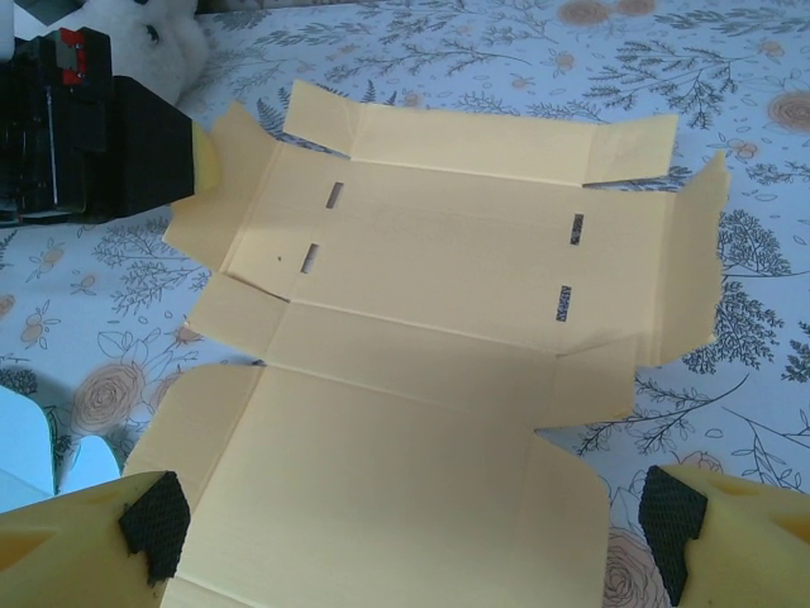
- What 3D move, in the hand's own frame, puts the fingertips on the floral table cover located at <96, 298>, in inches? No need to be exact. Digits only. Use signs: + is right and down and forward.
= [-8, 2, 8]
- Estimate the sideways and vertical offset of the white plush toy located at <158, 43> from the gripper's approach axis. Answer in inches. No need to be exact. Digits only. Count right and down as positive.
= [-7, -4]
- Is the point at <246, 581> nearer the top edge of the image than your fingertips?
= no
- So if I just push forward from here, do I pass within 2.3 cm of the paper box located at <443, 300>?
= no
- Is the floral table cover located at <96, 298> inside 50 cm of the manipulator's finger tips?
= yes
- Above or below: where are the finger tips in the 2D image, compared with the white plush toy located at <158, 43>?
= below
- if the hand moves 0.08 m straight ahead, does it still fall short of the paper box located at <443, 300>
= yes
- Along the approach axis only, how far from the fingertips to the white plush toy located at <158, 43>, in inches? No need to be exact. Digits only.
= 13
